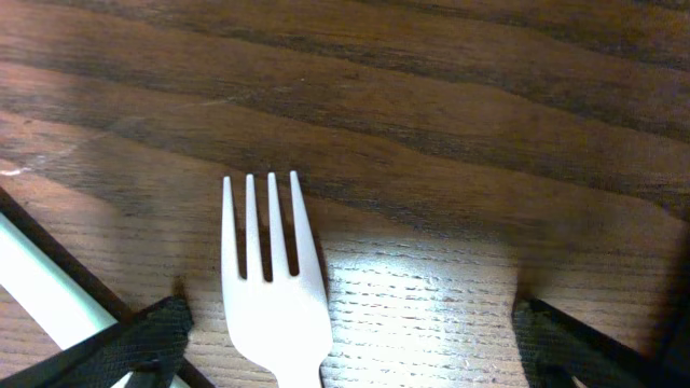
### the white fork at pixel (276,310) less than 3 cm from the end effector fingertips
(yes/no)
Yes

